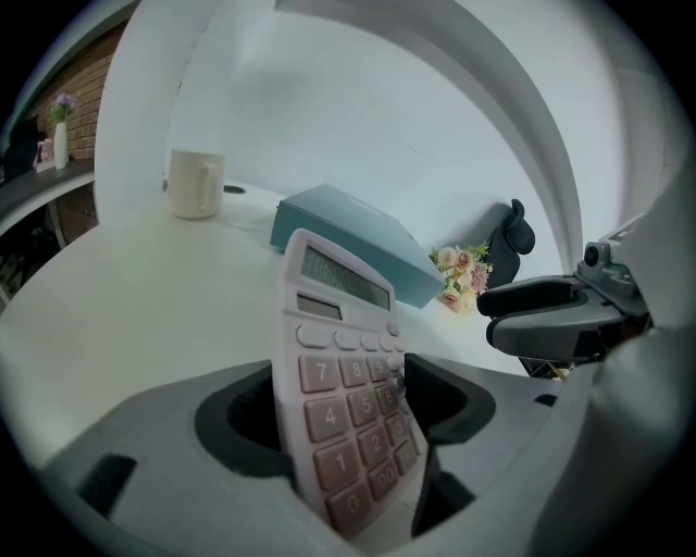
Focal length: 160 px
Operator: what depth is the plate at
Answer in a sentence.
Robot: There isn't a plate in this view.
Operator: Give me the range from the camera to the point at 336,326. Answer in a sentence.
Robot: The camera sees the point at 336,326 at a depth of 106 millimetres.
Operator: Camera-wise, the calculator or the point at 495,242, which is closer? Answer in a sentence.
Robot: Weighing the calculator against the point at 495,242 for camera distance, the nearer is the calculator.
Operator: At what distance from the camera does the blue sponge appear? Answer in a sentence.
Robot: This image doesn't seem to have a blue sponge in it.
